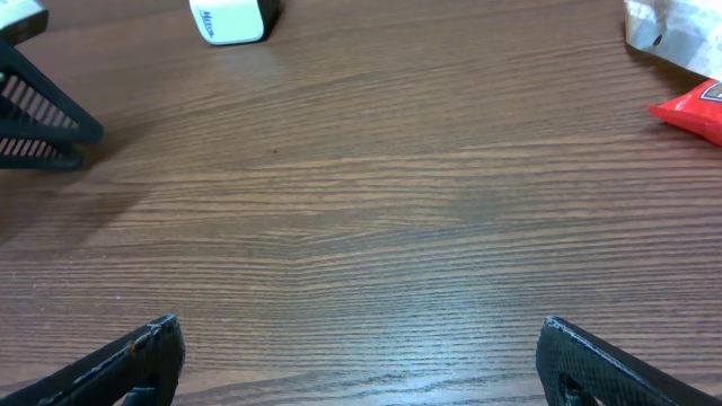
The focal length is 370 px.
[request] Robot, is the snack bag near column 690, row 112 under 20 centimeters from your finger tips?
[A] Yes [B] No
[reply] [B]
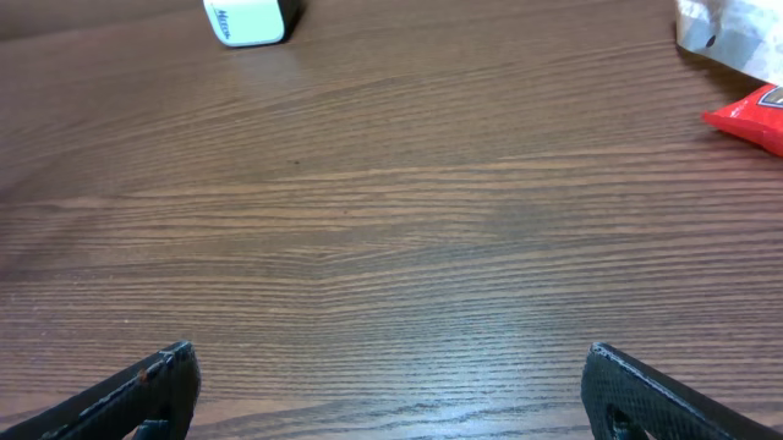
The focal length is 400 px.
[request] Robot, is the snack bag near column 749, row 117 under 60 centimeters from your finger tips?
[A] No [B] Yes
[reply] [B]
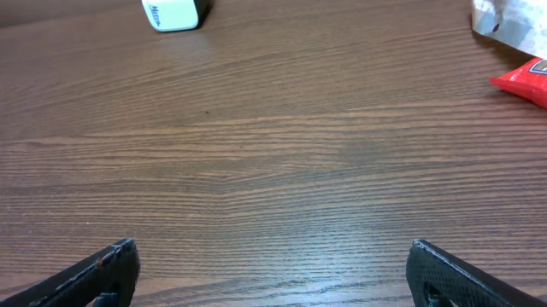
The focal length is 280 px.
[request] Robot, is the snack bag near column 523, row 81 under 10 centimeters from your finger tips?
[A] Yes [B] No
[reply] [B]
